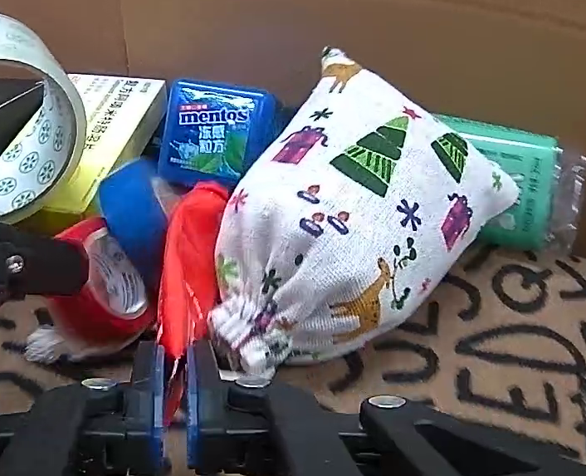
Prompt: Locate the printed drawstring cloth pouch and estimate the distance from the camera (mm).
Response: 355,217, 220 millimeters

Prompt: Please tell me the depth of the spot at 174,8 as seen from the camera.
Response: 337 millimeters

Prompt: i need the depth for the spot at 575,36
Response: 282 millimeters

